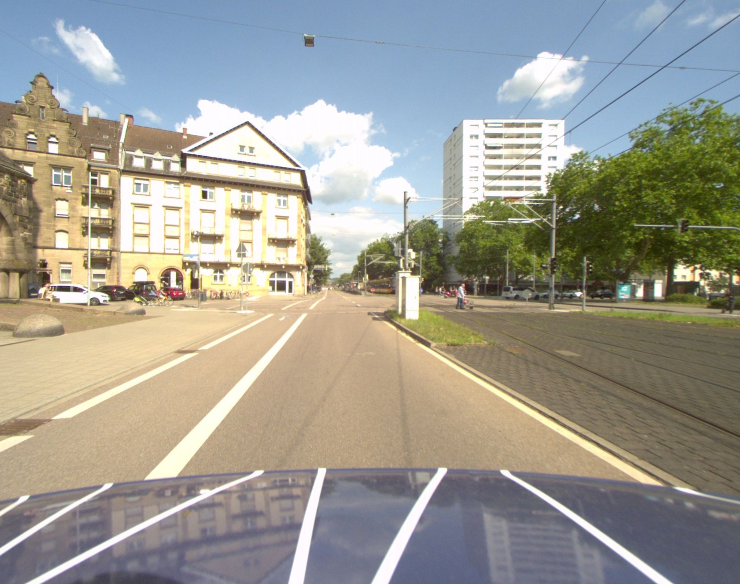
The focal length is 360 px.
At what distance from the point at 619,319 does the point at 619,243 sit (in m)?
24.4

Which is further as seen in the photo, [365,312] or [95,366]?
[365,312]

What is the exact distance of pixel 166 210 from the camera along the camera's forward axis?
135ft

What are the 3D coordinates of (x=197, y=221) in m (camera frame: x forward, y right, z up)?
(43.26, -22.43, 9.06)

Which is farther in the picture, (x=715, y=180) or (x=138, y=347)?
(x=715, y=180)

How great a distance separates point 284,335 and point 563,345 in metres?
8.40

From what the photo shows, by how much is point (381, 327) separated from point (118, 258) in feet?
129

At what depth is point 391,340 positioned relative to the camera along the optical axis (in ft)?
36.5

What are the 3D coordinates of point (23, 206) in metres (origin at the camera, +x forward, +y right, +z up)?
(15.02, -16.73, 4.14)

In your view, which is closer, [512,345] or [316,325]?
[512,345]

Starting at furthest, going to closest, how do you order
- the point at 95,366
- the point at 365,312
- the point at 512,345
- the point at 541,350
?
the point at 365,312 → the point at 512,345 → the point at 541,350 → the point at 95,366

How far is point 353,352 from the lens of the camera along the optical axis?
9.11 metres

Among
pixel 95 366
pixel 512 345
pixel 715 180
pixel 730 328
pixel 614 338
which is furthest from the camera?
pixel 715 180

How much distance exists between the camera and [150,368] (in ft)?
24.1

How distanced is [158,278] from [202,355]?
3902cm

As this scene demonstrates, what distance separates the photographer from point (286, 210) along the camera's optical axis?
162 ft

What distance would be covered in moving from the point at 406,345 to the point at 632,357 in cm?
504

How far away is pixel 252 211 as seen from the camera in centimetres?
4601

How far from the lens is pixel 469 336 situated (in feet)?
36.2

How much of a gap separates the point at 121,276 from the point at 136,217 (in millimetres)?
7334

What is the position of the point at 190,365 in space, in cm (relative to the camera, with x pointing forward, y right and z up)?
(776, -420, -169)

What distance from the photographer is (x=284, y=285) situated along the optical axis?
53047 mm

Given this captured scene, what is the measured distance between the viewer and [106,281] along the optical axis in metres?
38.0
